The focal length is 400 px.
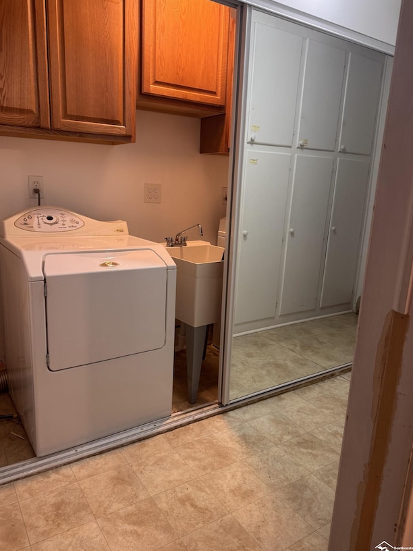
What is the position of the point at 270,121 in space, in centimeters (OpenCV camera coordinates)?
(34, -80, 210)

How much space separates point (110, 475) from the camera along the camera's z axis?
67.7 inches

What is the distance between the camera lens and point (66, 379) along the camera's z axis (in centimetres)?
174

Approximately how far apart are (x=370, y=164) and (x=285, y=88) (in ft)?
2.58

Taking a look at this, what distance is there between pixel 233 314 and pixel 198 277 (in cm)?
27

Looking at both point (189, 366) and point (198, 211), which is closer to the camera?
point (189, 366)

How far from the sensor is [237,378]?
7.61ft

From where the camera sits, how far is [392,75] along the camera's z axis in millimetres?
506

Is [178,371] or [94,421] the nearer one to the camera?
[94,421]

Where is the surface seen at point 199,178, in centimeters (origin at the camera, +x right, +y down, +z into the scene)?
(-5, -69, 286)

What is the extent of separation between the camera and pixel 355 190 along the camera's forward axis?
257 centimetres

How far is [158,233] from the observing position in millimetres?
2760

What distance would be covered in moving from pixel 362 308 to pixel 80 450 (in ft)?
5.46

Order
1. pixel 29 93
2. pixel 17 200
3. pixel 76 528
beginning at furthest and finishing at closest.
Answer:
1. pixel 17 200
2. pixel 29 93
3. pixel 76 528

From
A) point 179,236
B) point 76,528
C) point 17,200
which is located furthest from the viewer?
point 179,236

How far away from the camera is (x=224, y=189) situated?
9.82 feet

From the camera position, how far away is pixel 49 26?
182cm

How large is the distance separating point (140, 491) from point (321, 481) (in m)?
0.77

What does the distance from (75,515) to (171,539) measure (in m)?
0.38

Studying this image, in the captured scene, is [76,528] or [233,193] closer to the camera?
[76,528]

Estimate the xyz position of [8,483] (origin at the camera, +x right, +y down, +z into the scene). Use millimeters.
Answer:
(-811, 850, 1650)

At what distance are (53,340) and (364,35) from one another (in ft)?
7.34

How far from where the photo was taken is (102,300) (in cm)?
174
